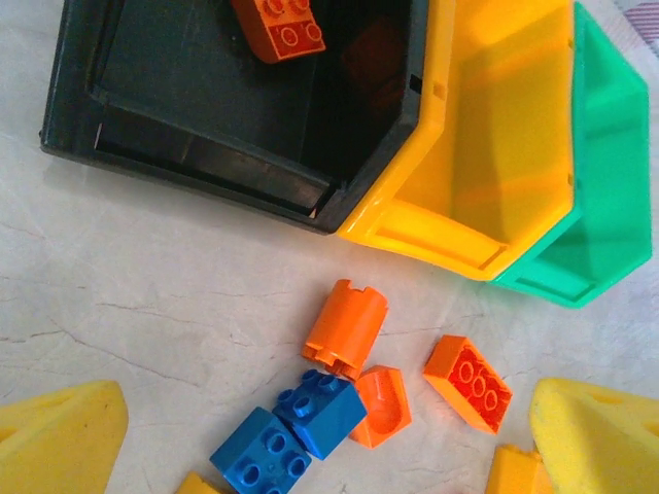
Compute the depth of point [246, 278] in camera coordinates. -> About 7.9 inches.
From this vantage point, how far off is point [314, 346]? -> Looks like 7.8 inches.
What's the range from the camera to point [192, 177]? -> 6.1 inches, roughly.
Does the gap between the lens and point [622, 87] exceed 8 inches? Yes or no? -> Yes
